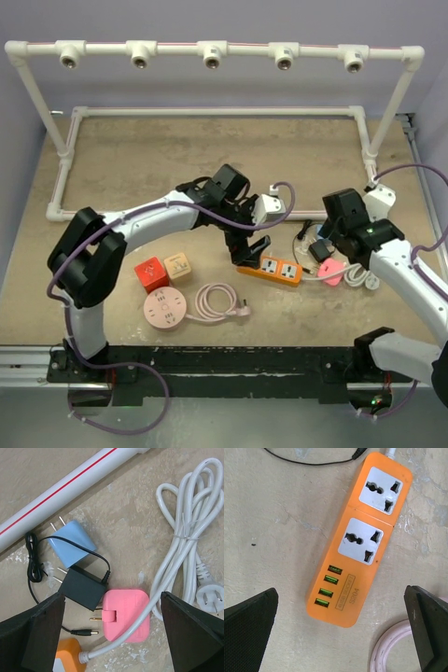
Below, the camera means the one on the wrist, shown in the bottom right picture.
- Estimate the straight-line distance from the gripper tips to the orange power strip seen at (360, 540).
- 5.7 centimetres
